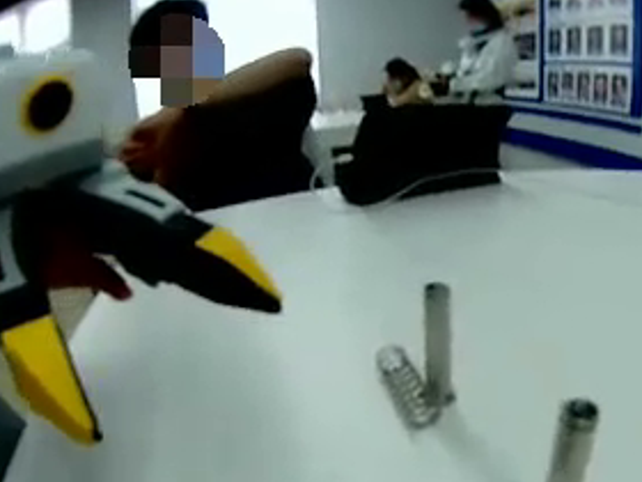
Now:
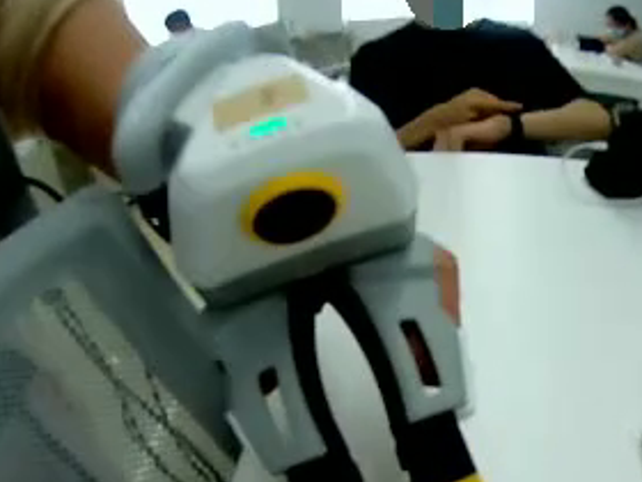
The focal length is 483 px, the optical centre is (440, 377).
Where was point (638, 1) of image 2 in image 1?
[418, 51]
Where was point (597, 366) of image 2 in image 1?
[336, 326]
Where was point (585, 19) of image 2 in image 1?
[368, 79]
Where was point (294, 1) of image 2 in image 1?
hidden
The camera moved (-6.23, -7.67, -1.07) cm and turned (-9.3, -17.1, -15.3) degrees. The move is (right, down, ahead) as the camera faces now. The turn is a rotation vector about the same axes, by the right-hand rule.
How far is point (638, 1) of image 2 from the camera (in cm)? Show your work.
Same point in image 1: (418, 51)
Lens distortion: too large to triangulate
Estimated depth ≈ 314.4 cm
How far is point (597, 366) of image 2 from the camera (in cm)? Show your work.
Same point in image 1: (336, 326)
Lens distortion: small
Corrected for the turn = (336, 326) rotated by (9.3, 17.1, 15.3) degrees = (508, 239)
Disparity in y = 239 - 366 = -127 px
Pixels from centre = 239 - 377 = -138 px
Depth = (focal length * move down - pixels from centre * move ahead) / disparity = (483 * (-7.67) - (-138) * (-1.07)) / (-127) = (-3704.61 - 147.66) / (-127) = -3852.27 / (-127) = 30.3 cm
